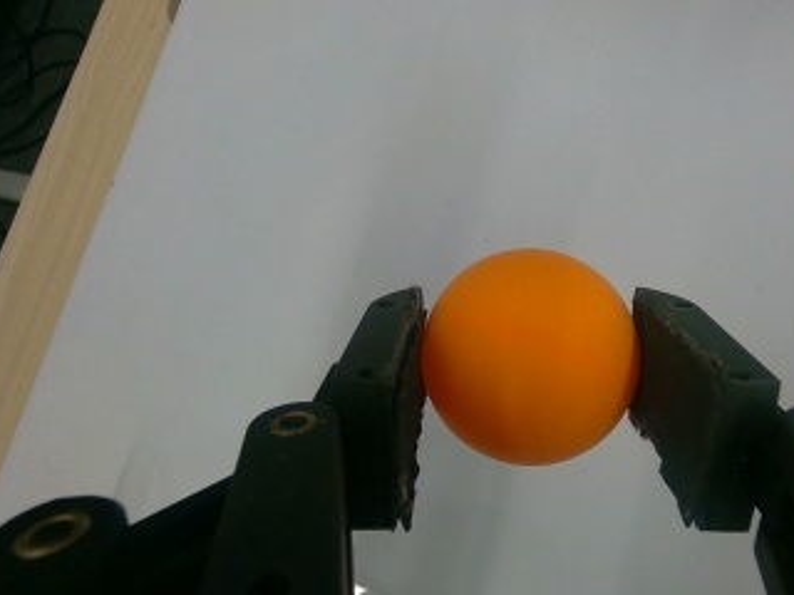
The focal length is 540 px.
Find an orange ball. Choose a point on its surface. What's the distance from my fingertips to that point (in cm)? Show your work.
Where the fingertips would meet: pixel (527, 333), depth ≈ 11.4 cm
Orange ball: pixel (529, 340), depth ≈ 7.7 cm
Ahead = object depth − fingertip depth = 7.7 − 11.4 = -3.7 cm
Right of the fingertips ≈ -0.3 cm
Down from the fingertips ≈ -0.1 cm
Total distance = √(ahead² + right² + down²) = √((-3.7)² + (-0.3)² + (-0.1)²) = 3.7 cm
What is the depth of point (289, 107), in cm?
31.8
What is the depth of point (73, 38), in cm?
139.3
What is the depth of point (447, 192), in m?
0.283
